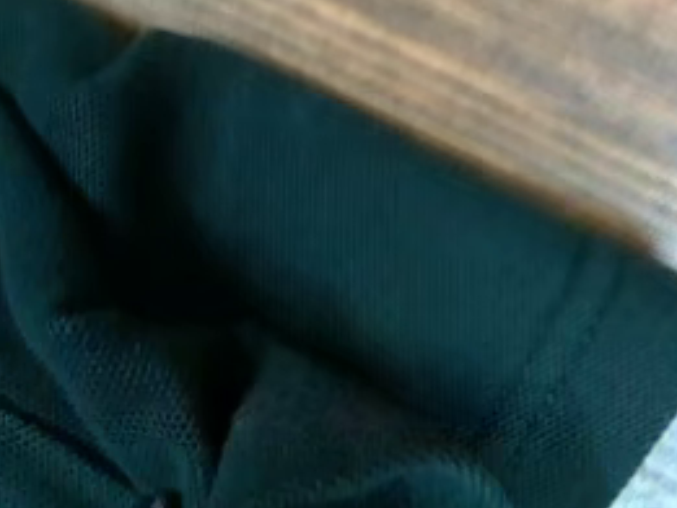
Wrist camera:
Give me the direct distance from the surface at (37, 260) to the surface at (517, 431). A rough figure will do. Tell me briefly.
A string stretched from the surface at (37, 260) to the surface at (517, 431) would measure 8 cm.
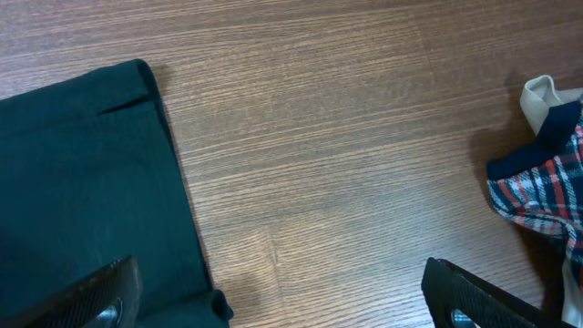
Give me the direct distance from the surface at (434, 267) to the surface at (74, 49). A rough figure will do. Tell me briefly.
A string stretched from the surface at (434, 267) to the surface at (74, 49) would measure 29 cm.
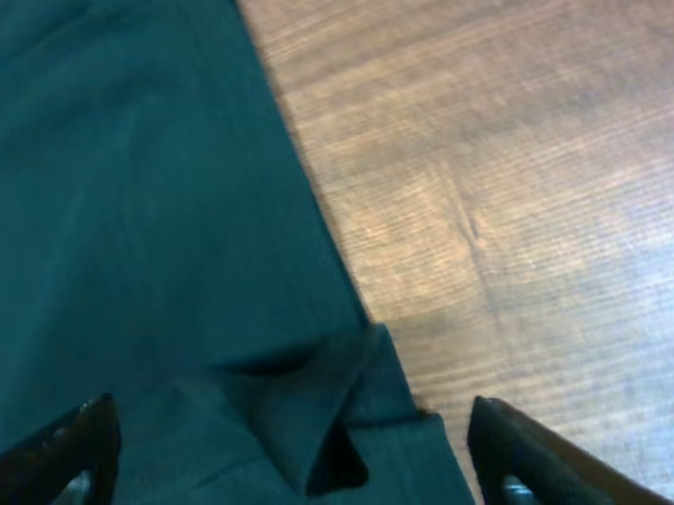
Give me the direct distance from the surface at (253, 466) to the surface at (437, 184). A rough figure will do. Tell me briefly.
A string stretched from the surface at (253, 466) to the surface at (437, 184) would measure 12 cm.
